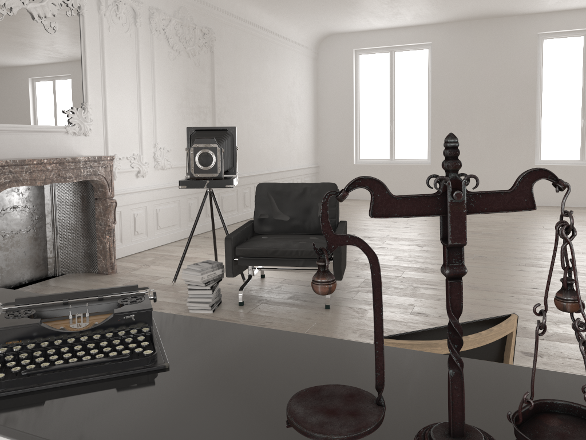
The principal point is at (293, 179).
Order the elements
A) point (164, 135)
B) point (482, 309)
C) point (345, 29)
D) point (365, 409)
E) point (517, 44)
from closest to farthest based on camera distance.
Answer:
point (365, 409)
point (482, 309)
point (164, 135)
point (517, 44)
point (345, 29)

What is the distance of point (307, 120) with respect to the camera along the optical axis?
11.4m

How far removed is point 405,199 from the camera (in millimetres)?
735

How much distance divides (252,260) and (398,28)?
8.46 metres

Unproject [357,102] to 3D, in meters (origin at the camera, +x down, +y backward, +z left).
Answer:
(-1.79, -11.74, -1.51)

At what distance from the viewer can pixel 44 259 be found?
5.21m

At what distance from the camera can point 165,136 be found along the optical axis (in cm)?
681

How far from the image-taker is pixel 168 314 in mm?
1406

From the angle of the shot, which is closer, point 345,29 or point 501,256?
point 501,256

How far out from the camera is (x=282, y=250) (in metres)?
4.08

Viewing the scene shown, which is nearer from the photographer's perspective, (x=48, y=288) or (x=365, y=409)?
(x=365, y=409)

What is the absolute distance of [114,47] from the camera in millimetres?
5918

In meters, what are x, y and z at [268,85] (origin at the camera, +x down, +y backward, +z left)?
(-1.79, -9.62, 0.46)

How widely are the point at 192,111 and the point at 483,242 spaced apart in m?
4.43

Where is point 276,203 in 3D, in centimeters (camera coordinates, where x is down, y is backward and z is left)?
(23, -486, 16)

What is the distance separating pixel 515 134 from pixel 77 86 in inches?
332

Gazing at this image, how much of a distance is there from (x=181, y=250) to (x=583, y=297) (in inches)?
175

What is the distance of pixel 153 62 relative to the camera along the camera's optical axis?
21.4 feet

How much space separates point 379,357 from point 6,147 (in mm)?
4841

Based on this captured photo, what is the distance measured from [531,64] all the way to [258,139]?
224 inches

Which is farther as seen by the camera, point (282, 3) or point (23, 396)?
point (282, 3)

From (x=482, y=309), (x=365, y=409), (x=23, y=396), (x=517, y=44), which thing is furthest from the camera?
(x=517, y=44)

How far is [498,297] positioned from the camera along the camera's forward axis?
4.37 m
